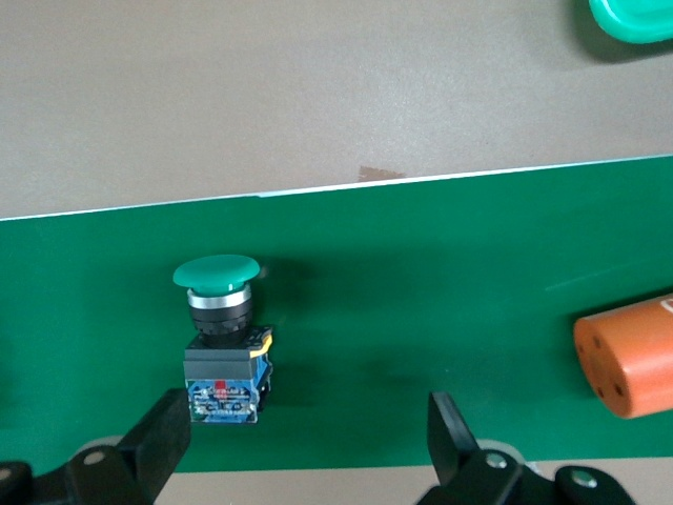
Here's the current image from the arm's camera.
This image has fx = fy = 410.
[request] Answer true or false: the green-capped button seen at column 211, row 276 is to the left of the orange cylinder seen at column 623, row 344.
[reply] true
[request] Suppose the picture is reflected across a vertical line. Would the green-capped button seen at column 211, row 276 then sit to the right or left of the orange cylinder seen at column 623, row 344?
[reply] right
